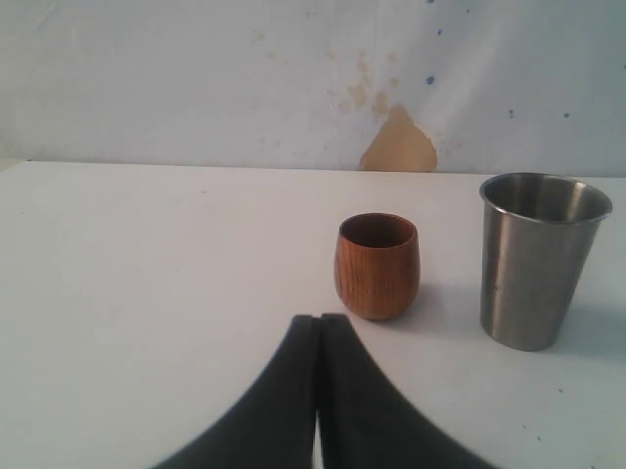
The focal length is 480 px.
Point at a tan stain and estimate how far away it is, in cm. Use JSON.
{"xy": [401, 147], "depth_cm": 71.2}
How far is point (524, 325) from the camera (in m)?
0.367
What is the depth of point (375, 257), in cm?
37.6
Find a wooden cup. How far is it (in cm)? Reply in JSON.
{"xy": [377, 256], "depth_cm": 37.6}
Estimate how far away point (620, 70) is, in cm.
62.0
